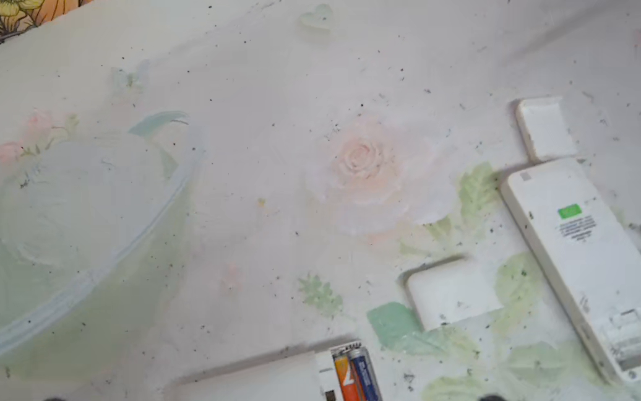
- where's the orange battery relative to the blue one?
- right next to it, on its left
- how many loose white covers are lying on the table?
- There are two loose white covers.
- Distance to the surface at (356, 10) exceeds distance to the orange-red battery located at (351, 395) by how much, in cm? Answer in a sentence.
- Subtracting the depth of the orange-red battery located at (351, 395) from that of the surface at (356, 10) gives 15.3 cm.
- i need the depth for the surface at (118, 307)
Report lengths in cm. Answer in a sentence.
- The camera is separated from the surface at (118, 307) by 29.8 cm.
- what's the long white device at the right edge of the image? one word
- Remote
